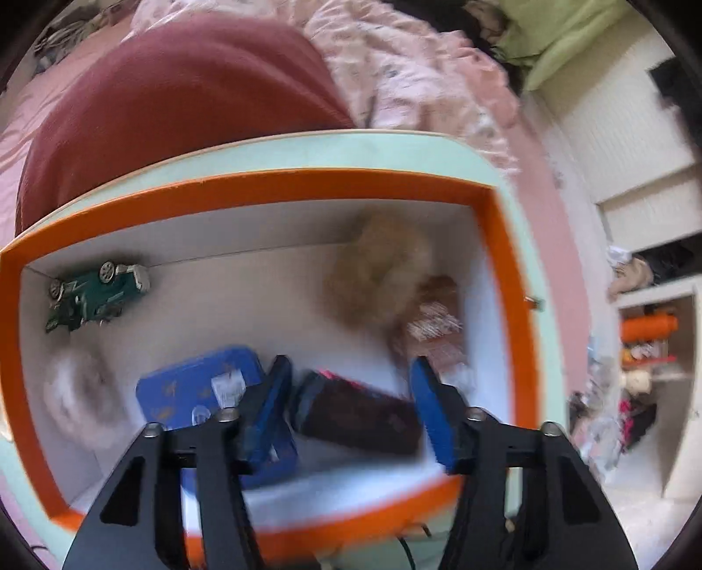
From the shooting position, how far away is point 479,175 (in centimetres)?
20.1

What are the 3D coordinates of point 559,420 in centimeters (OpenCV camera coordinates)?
(21.0, 12.5, 18.6)

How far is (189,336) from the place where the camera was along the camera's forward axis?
11.9cm

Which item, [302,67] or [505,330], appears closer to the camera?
[505,330]

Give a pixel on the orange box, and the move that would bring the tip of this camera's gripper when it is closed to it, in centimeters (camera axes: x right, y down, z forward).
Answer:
(263,187), offset (-3.0, -7.2, -4.4)

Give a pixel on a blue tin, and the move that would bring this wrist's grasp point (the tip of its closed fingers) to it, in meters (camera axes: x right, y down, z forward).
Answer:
(192, 390), offset (-0.065, 0.005, -0.037)

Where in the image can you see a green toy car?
(94,293)

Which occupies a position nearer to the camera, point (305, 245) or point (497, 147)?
point (305, 245)

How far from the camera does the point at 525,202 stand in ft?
1.750

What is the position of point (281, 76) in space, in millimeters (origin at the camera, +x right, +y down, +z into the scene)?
(-47, -151, 138)

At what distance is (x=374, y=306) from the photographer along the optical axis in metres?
0.121

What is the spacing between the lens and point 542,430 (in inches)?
2.48

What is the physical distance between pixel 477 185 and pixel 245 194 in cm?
9.8

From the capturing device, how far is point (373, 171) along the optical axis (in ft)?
0.299

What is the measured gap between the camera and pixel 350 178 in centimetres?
9.3

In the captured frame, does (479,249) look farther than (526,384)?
Yes

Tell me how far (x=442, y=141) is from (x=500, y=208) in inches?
5.04

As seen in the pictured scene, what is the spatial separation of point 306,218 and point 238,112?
10.0 cm

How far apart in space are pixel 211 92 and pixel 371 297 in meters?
0.161

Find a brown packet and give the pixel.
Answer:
(434, 324)

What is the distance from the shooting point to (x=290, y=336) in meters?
0.134
